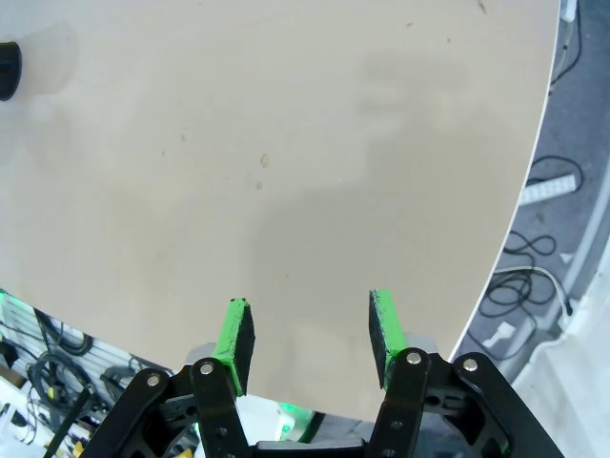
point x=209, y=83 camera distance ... 0.266 m
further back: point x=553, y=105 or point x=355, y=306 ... point x=553, y=105
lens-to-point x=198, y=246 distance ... 0.325 m
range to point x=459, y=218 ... 0.278 m
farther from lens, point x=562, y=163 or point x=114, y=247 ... point x=562, y=163
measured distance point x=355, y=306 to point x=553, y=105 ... 1.177 m
